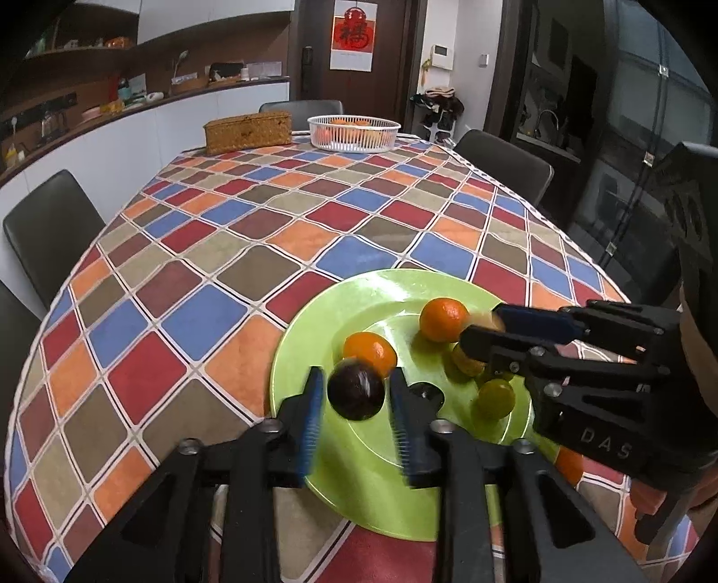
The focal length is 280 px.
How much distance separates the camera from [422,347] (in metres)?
0.210

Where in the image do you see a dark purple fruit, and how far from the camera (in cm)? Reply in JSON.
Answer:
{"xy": [356, 391], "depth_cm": 10.9}

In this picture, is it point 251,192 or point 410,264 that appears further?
point 251,192

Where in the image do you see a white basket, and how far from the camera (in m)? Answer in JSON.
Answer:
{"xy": [353, 131], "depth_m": 0.612}

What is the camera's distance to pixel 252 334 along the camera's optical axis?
21.3cm

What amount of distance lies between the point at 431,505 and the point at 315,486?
0.213ft

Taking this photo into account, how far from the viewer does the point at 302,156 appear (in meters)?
0.580

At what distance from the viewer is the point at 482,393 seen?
16.7 centimetres

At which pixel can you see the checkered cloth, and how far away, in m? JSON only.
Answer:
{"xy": [251, 233], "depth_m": 0.319}

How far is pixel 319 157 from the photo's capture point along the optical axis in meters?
0.578

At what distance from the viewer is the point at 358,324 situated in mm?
215

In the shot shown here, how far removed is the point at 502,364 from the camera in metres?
0.111

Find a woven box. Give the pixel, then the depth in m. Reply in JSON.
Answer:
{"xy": [248, 131], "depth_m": 0.614}

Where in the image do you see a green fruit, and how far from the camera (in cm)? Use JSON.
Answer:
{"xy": [496, 398], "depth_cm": 16.0}

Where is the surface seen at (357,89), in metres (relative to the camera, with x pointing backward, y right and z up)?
(-1.698, 0.012, 1.710)

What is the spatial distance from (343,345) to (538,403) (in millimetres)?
145

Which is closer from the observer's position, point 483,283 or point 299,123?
point 483,283

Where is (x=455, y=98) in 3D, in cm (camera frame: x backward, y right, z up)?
(-152.4, 73.5, 152.8)

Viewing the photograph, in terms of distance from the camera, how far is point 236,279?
0.849 ft

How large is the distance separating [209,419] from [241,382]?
37 millimetres

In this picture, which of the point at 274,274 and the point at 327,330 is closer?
the point at 327,330

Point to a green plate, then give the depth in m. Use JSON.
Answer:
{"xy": [323, 323], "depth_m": 0.205}

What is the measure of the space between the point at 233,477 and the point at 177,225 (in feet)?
1.307
